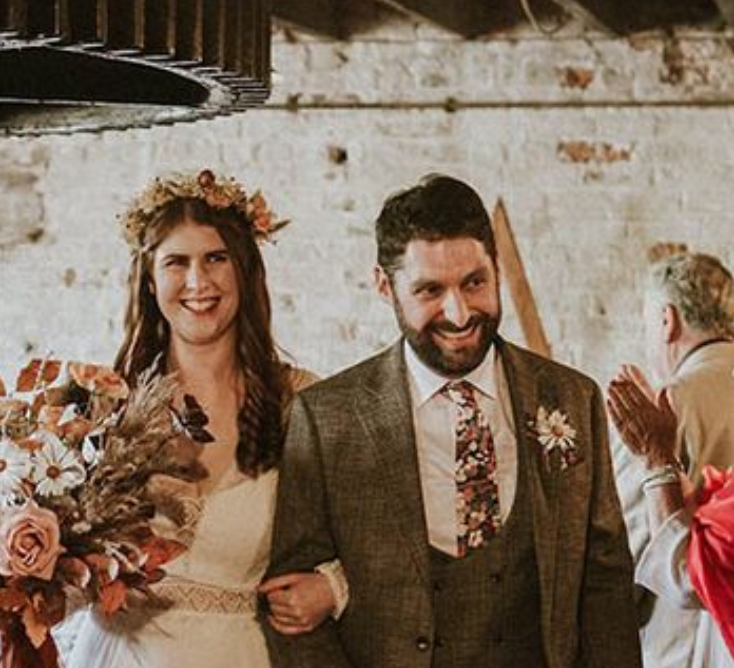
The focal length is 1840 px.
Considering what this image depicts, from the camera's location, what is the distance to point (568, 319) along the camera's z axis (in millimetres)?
7449

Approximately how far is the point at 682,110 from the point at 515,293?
1000mm

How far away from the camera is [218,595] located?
326 centimetres

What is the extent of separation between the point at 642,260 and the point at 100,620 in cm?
446

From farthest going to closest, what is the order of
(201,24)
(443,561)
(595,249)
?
(595,249) > (443,561) > (201,24)

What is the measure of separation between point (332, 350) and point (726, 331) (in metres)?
3.22

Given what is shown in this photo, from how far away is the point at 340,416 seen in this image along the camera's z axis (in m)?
3.18

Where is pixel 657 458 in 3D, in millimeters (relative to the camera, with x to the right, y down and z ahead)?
(625, 268, 3938)

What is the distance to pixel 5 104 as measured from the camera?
10.2ft

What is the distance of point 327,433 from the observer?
3.18 m

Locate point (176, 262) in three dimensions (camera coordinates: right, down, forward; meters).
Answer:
(-0.35, -0.13, 3.43)

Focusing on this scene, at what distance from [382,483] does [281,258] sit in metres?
4.72

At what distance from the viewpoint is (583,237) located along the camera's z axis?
7450 millimetres

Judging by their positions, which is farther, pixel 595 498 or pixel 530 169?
pixel 530 169

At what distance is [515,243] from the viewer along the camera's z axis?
7.50 meters

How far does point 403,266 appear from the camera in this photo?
316 cm

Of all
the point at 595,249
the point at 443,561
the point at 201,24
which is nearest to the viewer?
the point at 201,24

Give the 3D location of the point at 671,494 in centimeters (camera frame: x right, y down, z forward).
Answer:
(65, 34, 387)

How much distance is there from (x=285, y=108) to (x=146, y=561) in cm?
486

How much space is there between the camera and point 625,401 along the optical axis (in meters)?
3.90

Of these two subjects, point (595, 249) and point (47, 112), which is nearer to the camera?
point (47, 112)

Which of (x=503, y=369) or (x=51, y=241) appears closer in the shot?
(x=503, y=369)

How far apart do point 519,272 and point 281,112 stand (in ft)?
4.02
